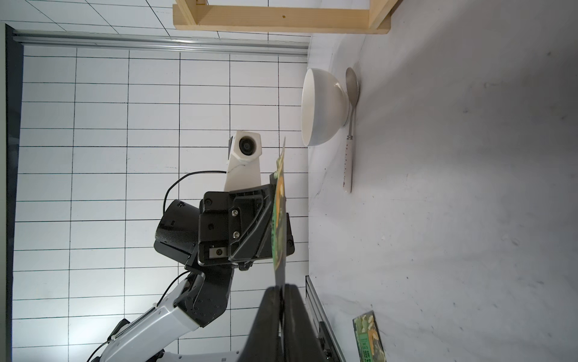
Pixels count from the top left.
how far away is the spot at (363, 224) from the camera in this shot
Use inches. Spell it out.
eleven inches

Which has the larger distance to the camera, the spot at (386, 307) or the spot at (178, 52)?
the spot at (178, 52)

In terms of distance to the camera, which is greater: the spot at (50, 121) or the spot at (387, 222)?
the spot at (50, 121)

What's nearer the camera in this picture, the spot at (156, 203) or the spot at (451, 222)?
the spot at (451, 222)

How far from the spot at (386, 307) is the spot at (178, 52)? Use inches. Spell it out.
thirty-four inches

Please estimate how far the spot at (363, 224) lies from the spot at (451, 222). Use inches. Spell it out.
five inches

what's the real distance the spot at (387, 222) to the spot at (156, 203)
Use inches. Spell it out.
twenty-seven inches

